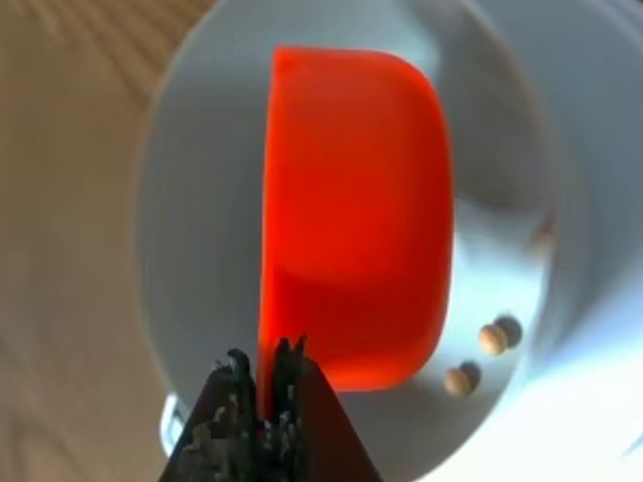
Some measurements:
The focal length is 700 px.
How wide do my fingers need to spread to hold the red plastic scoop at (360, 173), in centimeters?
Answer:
3.0
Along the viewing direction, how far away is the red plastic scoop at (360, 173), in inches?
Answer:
4.3
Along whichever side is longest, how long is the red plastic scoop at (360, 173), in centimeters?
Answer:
5.7
